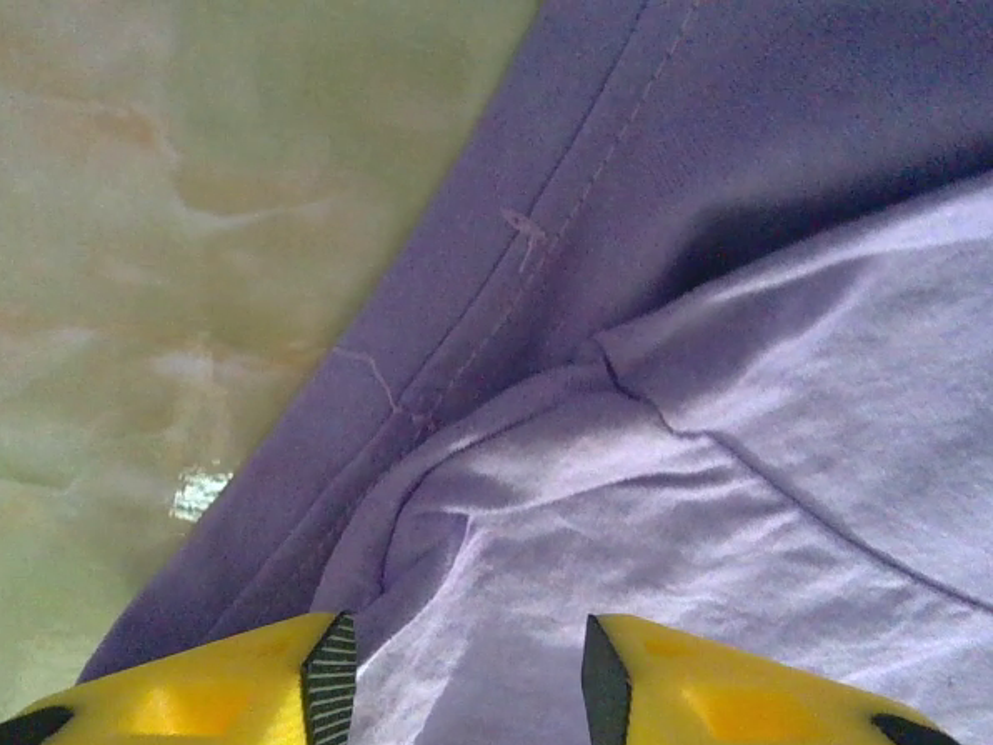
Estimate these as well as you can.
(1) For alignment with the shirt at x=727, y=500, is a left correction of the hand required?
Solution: No.
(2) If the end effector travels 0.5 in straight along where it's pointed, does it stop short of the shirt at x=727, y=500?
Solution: Yes.
